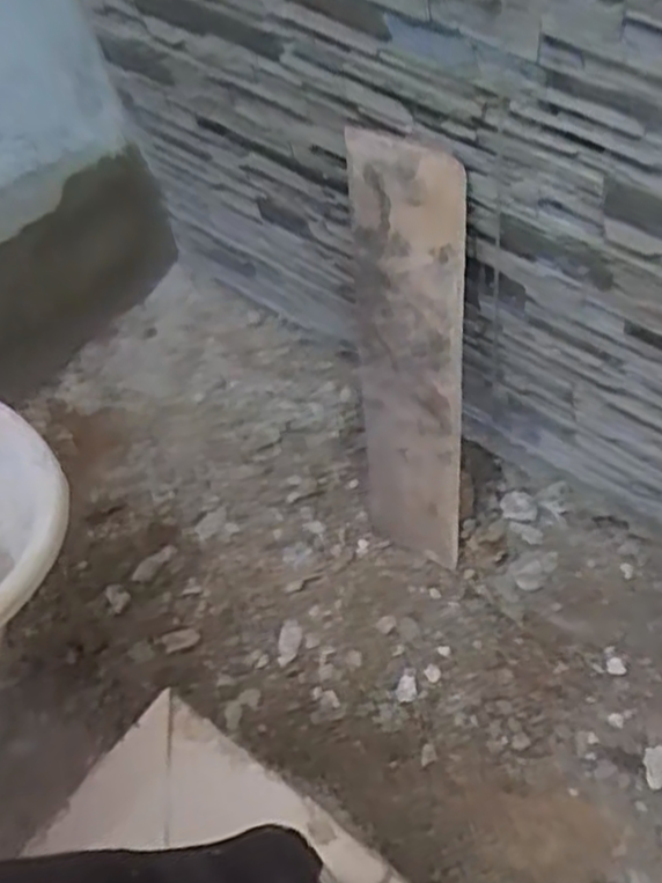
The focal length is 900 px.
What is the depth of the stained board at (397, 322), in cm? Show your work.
Edge pixels: (405, 138), (405, 548)
True size ≈ 33.0 cm
Size in the image = 548 − 138 = 410 px
Depth = focal length × true size / size in the image = 900 × 33.0 / 410 = 72.4 cm
